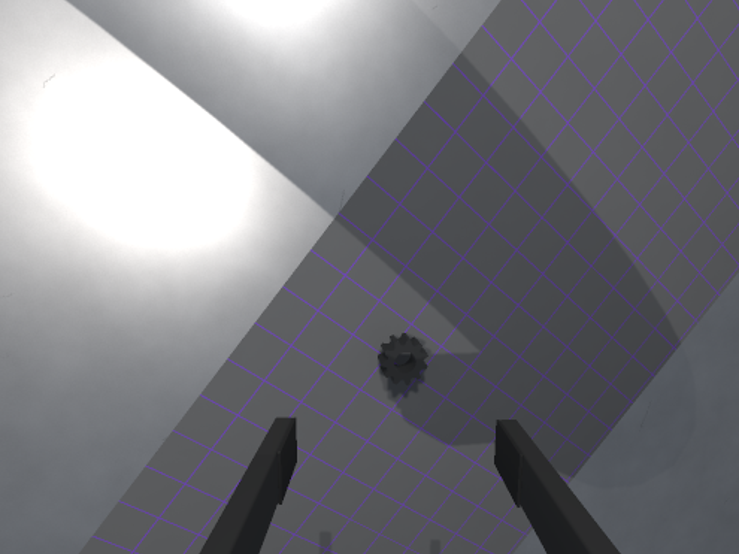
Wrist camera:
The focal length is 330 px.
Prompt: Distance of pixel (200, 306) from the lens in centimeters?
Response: 20.7 centimetres

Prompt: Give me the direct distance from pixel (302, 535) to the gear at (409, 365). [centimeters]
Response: 15.4 centimetres

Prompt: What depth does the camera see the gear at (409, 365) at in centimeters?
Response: 23.3 centimetres

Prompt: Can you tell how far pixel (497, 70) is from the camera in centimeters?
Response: 21.2 centimetres

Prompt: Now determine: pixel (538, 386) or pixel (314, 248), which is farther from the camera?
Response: Pixel (538, 386)

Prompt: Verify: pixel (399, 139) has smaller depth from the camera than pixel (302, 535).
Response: Yes

